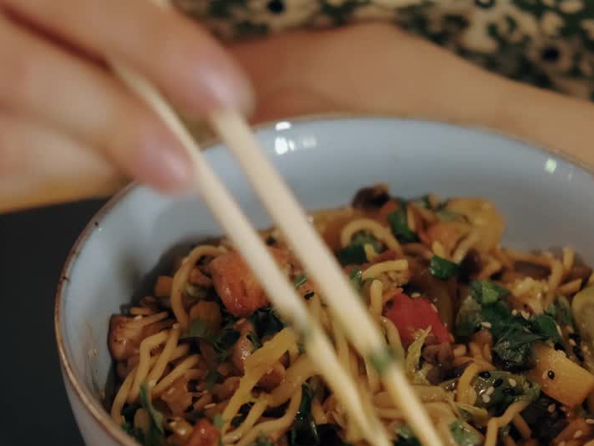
### how far away is the green leafy vegetable seen at (156,426) from the camera in this shot
I need it in m. Answer in a sentence.
From the viewpoint of this photo, the green leafy vegetable seen at (156,426) is 0.35 m away.

### does the red tomato piece seen at (417,318) exceed 0.64 m in distance from the camera
Write 1 for yes and 0 for no.
0

### I'm wondering how far the green leafy vegetable seen at (156,426) is from the wooden chopstick seen at (265,268). I need it in m. Answer in a sentence.
The segment joining the wooden chopstick seen at (265,268) and the green leafy vegetable seen at (156,426) has a length of 0.07 m.

